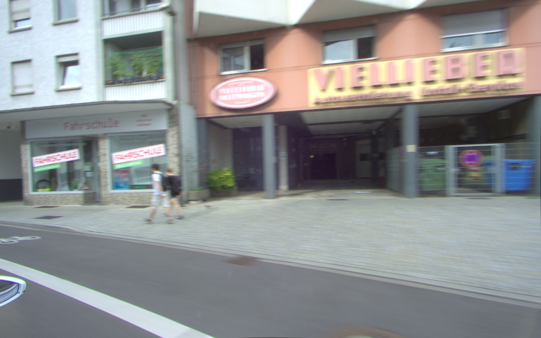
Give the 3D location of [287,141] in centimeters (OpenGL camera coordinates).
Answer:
(93, 174, -1552)

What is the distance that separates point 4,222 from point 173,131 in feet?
20.6

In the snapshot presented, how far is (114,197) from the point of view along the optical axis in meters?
11.7

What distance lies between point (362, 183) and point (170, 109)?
13.3 m

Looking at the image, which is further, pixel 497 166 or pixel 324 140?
pixel 324 140

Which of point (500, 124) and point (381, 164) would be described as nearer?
point (500, 124)

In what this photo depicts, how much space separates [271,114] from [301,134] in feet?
26.6

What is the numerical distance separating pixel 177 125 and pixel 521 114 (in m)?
13.5

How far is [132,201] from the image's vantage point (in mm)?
11665

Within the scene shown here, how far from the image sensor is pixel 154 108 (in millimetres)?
11087

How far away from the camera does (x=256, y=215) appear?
337 inches

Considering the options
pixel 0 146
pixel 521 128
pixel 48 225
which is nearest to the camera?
pixel 48 225

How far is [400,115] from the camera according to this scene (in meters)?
13.4

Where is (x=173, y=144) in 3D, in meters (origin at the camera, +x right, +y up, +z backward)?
(-3.91, 1.17, -11.15)

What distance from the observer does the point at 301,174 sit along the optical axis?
2251 centimetres

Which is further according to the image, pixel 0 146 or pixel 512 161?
pixel 0 146

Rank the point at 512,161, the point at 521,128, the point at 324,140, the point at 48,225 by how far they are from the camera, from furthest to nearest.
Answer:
1. the point at 324,140
2. the point at 521,128
3. the point at 512,161
4. the point at 48,225

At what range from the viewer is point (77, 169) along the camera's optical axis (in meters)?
13.1

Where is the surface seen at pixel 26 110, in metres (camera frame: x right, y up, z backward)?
(-9.75, 2.46, -11.06)

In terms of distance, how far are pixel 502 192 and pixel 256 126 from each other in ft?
36.8

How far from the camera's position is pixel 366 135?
822 inches

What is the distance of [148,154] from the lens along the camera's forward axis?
11.5 meters

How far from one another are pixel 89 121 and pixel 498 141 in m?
17.9
